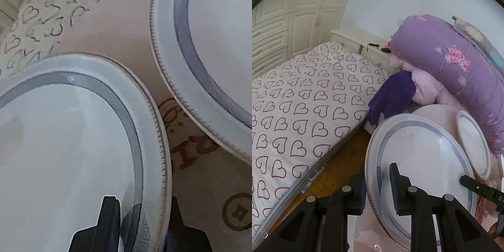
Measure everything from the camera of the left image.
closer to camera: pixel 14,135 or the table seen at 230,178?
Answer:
The table seen at 230,178.
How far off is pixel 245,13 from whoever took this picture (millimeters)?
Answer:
Approx. 154mm.
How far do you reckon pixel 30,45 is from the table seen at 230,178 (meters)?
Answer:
Approx. 1.087m.
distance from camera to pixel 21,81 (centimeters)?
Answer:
Approx. 19.3cm.
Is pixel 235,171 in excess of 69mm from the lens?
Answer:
Yes.
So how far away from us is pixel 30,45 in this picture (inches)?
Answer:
Approx. 42.3in.
